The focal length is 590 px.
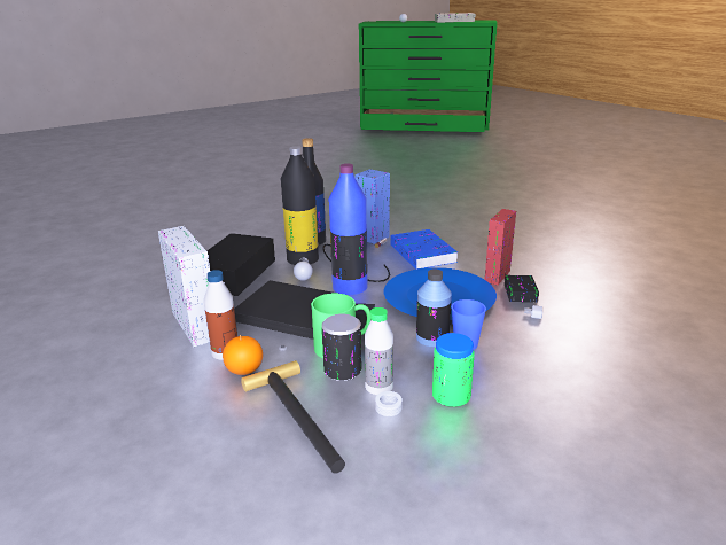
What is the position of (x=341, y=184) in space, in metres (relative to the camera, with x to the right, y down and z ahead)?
(-0.050, -0.201, 1.349)

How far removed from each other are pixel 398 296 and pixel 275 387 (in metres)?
0.437

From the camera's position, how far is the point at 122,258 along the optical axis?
165.9 centimetres

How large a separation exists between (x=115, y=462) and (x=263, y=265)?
0.708 meters

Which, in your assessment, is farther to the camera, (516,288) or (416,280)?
(416,280)

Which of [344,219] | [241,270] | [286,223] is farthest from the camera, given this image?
[286,223]

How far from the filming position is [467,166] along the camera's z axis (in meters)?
2.428

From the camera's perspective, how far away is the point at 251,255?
4.918 ft

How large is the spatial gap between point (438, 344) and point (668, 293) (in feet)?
2.397

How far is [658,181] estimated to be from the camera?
7.253 ft

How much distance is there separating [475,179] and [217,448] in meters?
1.598

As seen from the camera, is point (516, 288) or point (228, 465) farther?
point (516, 288)

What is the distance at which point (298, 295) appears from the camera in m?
1.394

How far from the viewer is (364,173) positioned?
5.516 ft

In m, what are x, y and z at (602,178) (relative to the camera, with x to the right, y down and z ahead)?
(0.914, -0.359, 2.260)

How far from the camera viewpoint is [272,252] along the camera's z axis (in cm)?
160.6

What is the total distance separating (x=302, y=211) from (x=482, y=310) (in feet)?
1.856

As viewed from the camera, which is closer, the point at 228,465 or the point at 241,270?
the point at 228,465

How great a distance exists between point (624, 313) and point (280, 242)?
946mm

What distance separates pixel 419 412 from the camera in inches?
41.20

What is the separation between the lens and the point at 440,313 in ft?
3.944

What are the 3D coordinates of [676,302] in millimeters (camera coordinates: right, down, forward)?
(733, 70, 1388)

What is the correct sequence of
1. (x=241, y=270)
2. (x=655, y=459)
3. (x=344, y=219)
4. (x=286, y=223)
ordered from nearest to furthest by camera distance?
(x=655, y=459), (x=344, y=219), (x=241, y=270), (x=286, y=223)
